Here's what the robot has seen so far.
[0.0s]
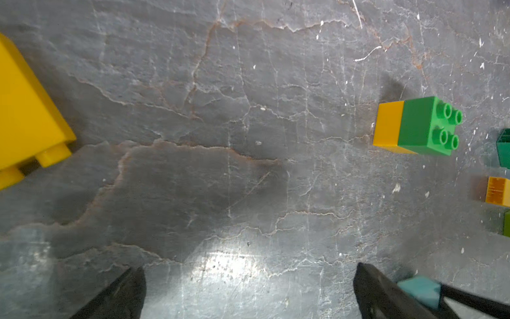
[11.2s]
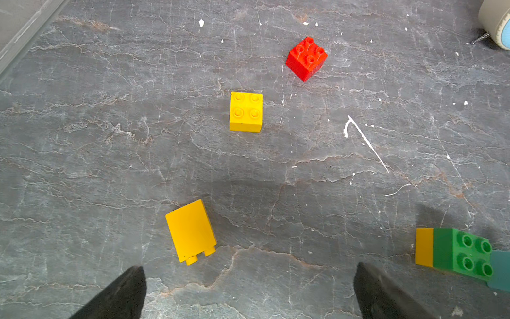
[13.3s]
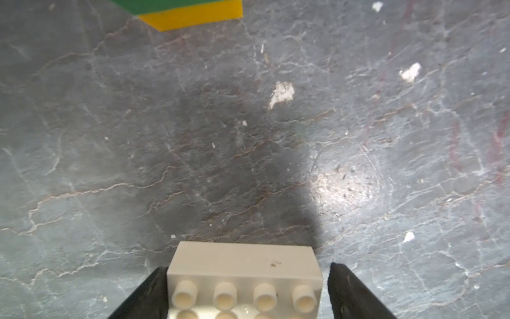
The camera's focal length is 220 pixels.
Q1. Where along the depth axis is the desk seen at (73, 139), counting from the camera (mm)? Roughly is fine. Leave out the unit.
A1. 90

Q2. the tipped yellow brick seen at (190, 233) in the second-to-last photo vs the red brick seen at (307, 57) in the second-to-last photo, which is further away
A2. red brick

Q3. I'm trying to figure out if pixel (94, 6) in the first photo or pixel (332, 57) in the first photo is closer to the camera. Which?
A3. pixel (94, 6) in the first photo

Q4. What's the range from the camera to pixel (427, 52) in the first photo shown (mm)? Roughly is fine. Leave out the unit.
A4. 204

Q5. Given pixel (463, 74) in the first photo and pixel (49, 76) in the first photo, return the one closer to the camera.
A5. pixel (49, 76) in the first photo

